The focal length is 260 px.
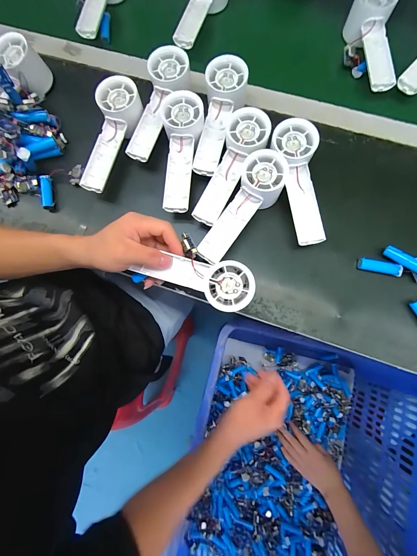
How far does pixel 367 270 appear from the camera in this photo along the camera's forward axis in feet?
1.129

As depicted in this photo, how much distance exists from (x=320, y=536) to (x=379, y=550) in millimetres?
210

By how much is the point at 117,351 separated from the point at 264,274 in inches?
11.18

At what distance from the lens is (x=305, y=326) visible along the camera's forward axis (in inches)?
13.36

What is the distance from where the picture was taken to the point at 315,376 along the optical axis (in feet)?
2.387

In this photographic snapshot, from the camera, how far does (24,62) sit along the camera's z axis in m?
0.395

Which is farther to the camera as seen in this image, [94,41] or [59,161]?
[94,41]

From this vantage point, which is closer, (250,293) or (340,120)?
(250,293)

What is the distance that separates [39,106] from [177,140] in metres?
0.225

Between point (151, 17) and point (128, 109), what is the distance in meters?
0.550

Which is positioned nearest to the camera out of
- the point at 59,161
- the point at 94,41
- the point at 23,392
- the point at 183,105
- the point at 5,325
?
the point at 23,392

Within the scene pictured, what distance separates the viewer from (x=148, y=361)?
1.535ft

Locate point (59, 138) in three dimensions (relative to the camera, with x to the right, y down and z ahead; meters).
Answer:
(-0.226, -0.212, 0.397)

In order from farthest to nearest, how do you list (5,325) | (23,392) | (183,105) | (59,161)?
(59,161), (183,105), (5,325), (23,392)

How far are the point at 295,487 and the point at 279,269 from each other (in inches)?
24.33

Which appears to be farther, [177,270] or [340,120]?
[340,120]

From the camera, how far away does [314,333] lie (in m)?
0.337

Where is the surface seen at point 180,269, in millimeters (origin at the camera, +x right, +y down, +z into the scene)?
(-35, -10, 324)

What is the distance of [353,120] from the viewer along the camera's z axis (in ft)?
1.265

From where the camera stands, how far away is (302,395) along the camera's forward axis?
0.718 metres

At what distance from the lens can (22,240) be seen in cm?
33.5

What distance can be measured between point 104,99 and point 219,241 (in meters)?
0.254

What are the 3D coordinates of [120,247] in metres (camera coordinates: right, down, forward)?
(-0.099, -0.035, 0.292)
